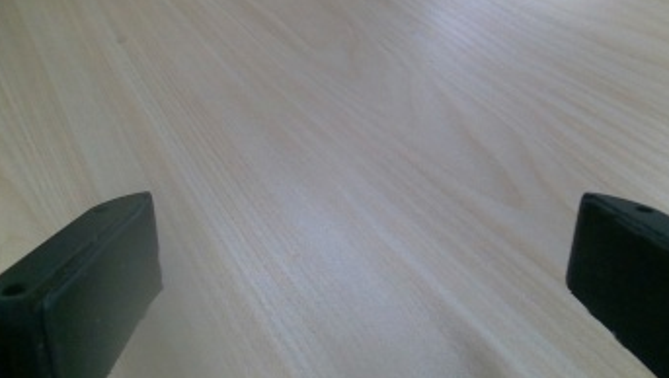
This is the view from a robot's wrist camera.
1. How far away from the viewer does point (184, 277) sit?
Around 15.0 cm
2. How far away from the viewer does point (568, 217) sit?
Around 15.8 cm
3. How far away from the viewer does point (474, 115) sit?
Around 18.8 cm
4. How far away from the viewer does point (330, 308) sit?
Around 14.2 cm
